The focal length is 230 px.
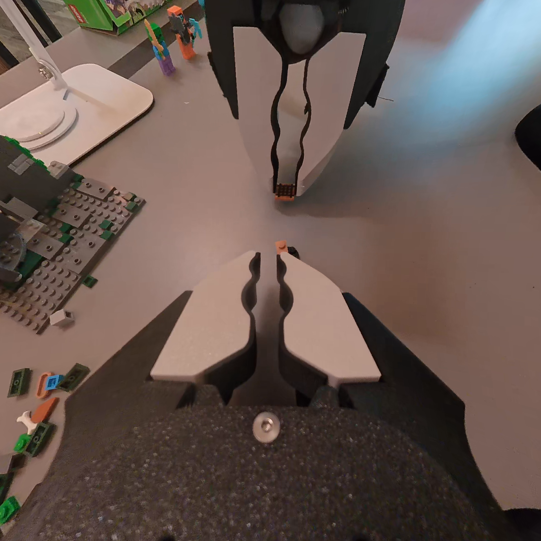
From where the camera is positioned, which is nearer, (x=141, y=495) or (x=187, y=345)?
(x=141, y=495)

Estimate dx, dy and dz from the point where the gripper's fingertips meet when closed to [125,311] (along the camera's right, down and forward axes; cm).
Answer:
(-10.4, 3.9, 2.1)

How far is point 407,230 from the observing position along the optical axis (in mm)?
172

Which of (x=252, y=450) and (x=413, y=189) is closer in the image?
(x=252, y=450)

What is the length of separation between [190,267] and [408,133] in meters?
0.23

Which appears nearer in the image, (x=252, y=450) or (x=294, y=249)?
(x=252, y=450)

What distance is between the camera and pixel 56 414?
14.1 centimetres

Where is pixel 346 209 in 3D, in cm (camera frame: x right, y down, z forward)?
(6.2, -4.9, 18.4)

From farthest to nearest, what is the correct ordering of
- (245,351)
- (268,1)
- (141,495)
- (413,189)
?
1. (413,189)
2. (268,1)
3. (245,351)
4. (141,495)

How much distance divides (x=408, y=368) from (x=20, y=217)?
292 mm

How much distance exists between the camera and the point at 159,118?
9.97 inches

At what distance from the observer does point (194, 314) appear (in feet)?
0.27

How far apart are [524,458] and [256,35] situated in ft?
0.83

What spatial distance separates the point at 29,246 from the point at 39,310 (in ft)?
0.20

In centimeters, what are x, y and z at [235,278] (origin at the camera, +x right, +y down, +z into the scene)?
(-1.6, 0.4, 10.2)

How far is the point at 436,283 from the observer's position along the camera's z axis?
15.4 cm

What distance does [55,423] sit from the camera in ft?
0.46

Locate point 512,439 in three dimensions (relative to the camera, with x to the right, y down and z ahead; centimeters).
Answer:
(12.6, 8.8, 11.8)

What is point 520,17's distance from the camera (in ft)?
0.89

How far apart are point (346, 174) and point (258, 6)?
0.400 ft

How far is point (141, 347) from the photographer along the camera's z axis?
7.0cm

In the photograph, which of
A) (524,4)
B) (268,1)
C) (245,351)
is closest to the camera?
(245,351)

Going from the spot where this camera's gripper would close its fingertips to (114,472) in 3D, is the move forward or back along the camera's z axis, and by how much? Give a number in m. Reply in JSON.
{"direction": "back", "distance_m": 0.102}

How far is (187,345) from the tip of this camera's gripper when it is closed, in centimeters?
8.3

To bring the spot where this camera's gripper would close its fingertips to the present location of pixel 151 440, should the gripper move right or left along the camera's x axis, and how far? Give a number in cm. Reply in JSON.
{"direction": "left", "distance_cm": 2.3}

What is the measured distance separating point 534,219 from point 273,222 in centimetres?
19.2

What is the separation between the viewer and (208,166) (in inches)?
8.56
